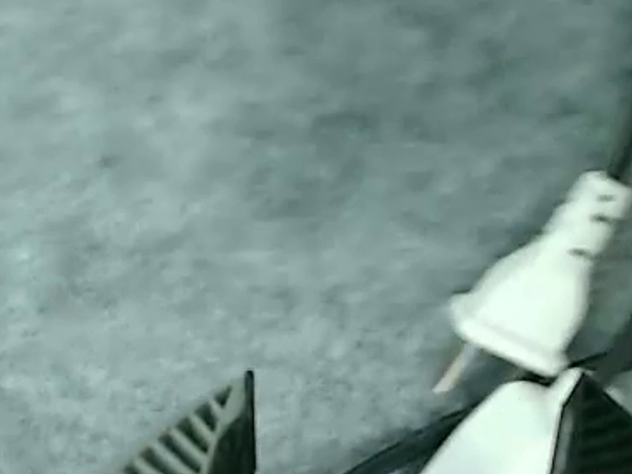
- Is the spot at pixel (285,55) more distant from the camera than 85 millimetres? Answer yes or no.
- yes
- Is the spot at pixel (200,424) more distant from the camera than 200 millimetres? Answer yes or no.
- no
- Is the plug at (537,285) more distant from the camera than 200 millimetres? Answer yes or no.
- no
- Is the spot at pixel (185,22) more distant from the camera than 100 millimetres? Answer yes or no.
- yes
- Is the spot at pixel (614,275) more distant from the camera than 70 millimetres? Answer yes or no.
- yes
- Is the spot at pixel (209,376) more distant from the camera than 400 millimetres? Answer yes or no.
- no
